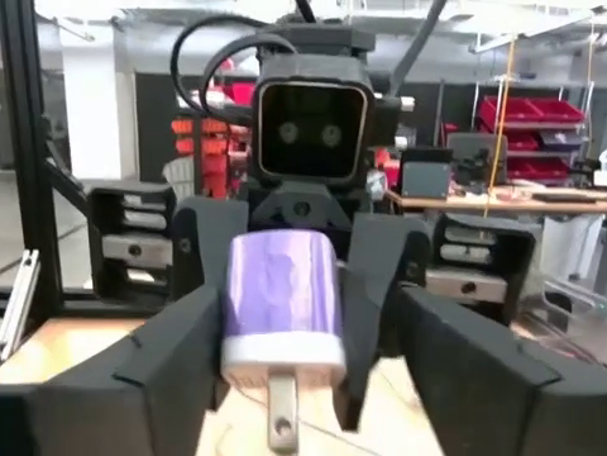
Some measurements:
[INFO] camera depth of pixel (x=477, y=180): 2.76 metres
[INFO] pixel (x=178, y=381) camera distance: 0.07 metres
[INFO] foreground pick, pixel (x=235, y=313) vs pixel (x=104, y=355): Pixel (x=104, y=355)
[INFO] pixel (x=406, y=352) camera range: 0.10 metres
